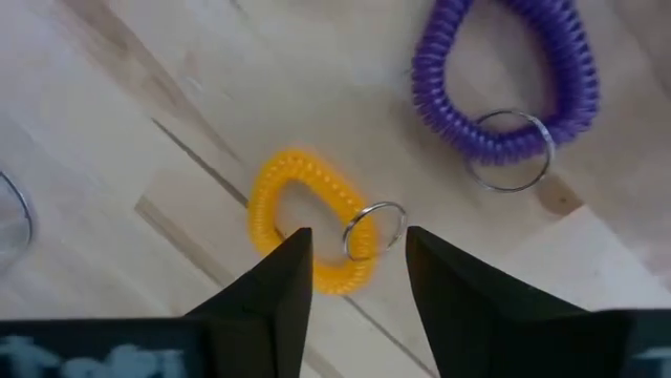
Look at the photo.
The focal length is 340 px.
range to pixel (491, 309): 6.1 centimetres
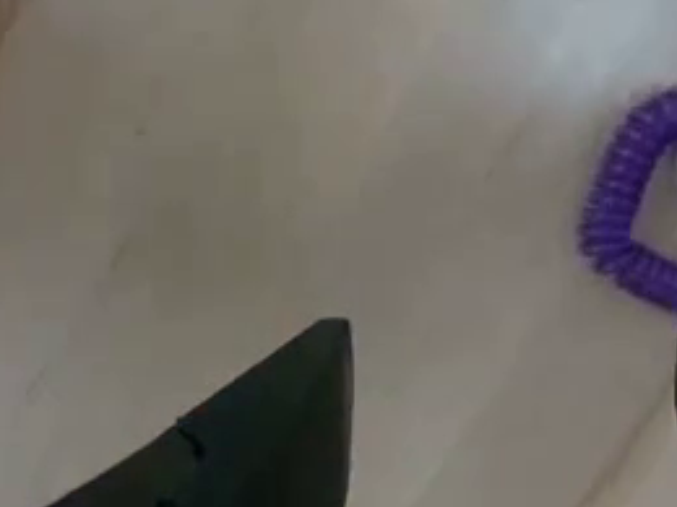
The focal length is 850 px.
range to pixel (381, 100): 15.5 centimetres
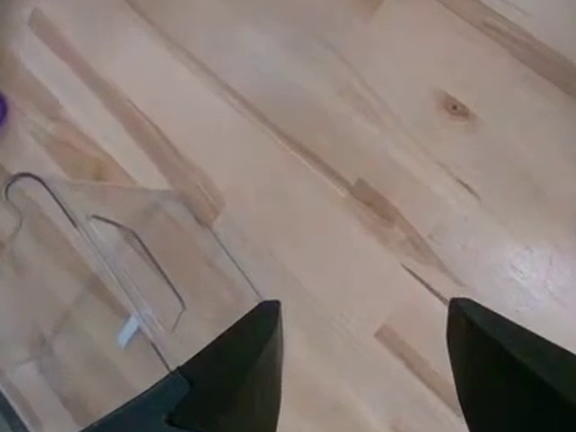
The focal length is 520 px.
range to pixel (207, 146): 35.2 centimetres
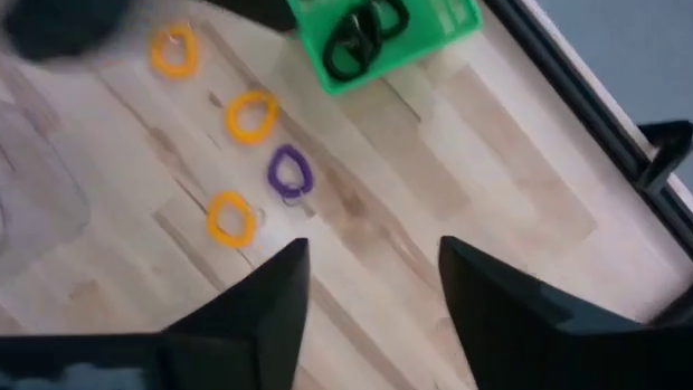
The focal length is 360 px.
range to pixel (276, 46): 37.1 centimetres
